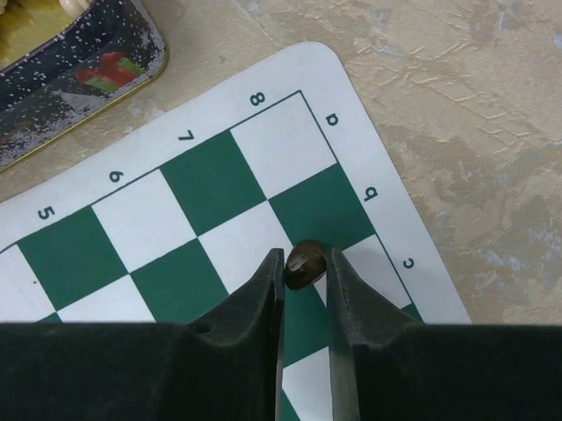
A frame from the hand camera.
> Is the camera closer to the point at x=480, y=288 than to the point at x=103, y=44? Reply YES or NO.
NO.
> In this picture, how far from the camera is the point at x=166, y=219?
I'd estimate 7 in.
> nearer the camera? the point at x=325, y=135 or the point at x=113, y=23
The point at x=113, y=23, I think.
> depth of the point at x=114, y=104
Roughly 7 in.
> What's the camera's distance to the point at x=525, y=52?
Roughly 7 in from the viewpoint.
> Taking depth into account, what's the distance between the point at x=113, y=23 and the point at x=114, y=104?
2 in or so.
